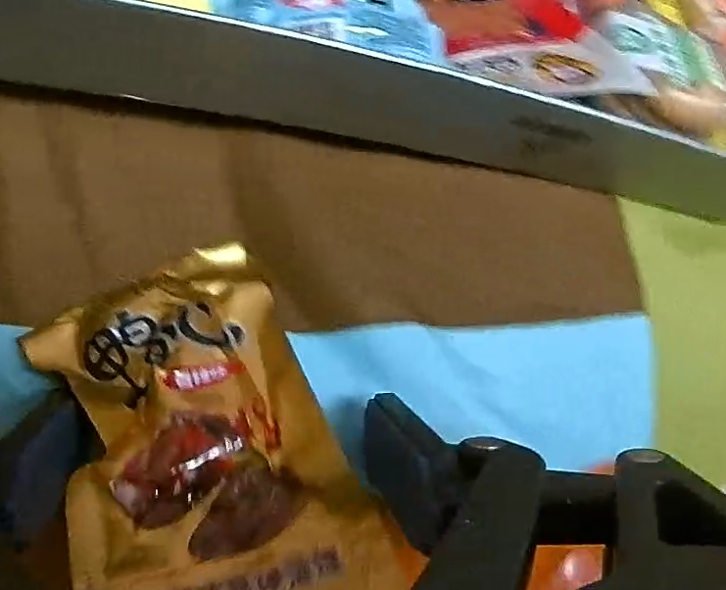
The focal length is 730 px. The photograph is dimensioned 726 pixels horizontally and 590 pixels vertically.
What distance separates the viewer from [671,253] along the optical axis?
0.226 m

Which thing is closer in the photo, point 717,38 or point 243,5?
point 243,5

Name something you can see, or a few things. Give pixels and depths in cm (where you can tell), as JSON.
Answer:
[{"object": "grey tray", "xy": [218, 81], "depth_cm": 17.0}, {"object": "gold snack packet", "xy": [208, 434]}]

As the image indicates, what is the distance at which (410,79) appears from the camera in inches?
6.74

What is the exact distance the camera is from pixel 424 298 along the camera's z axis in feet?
0.627

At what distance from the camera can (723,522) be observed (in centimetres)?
8.2

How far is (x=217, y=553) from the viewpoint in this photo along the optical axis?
4.95 inches

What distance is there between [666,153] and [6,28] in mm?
182

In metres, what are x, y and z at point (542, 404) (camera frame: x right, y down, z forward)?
(0.048, 0.029, 0.191)

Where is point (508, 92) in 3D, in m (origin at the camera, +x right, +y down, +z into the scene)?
(0.037, -0.049, 0.174)

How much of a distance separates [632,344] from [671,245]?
0.041 m

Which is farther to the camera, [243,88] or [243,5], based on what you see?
[243,5]

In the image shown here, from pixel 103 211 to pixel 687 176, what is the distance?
0.568 ft

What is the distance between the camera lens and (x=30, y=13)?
0.145 meters

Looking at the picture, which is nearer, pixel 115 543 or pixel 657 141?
pixel 115 543

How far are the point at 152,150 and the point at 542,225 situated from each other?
0.369ft

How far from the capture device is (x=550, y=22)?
0.215 m

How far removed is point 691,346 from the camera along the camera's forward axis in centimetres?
21.8
